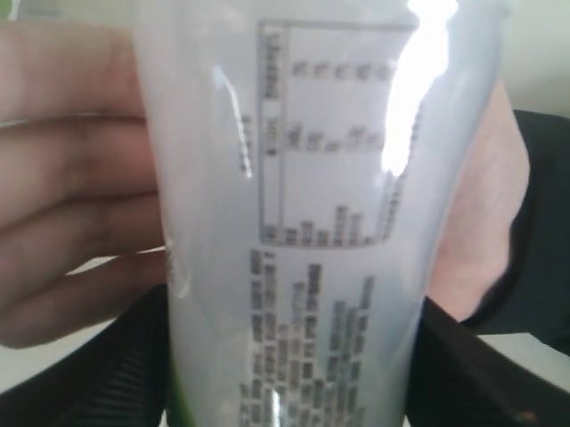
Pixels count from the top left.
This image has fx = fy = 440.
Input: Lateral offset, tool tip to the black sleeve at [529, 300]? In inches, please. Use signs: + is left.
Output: -3
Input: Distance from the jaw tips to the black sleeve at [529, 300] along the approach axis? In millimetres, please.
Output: 26
